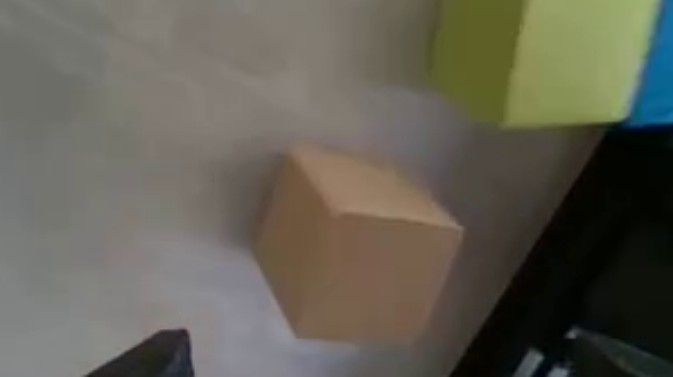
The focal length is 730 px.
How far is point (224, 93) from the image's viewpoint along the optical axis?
0.15 metres

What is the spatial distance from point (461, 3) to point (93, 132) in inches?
3.09

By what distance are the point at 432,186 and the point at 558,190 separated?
37 millimetres

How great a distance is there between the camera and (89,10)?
0.452ft

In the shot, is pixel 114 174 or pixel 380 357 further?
pixel 380 357

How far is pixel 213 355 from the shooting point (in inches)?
7.09

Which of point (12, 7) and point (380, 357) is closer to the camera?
point (12, 7)

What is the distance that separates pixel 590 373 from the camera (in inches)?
4.13

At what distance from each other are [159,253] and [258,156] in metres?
0.03

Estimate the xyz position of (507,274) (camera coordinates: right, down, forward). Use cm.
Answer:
(4.6, 2.3, 19.9)

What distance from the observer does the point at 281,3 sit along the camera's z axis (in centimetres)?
14.9

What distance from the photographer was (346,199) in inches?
5.65

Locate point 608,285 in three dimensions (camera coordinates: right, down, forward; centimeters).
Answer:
(6.8, 2.4, 18.3)

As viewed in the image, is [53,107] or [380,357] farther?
[380,357]

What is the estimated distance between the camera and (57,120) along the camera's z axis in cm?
14.4

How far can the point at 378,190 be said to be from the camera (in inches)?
6.05

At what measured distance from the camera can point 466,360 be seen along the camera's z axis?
20.2 cm

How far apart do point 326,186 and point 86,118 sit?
49 mm

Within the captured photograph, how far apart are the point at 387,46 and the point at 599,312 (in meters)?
0.09

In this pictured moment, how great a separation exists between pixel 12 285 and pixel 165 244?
0.110 ft

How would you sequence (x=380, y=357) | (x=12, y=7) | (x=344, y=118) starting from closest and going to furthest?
(x=12, y=7) → (x=344, y=118) → (x=380, y=357)

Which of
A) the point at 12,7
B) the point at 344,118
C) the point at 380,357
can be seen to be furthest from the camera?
the point at 380,357

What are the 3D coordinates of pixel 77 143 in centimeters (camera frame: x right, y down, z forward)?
(-5.2, -0.9, 14.7)
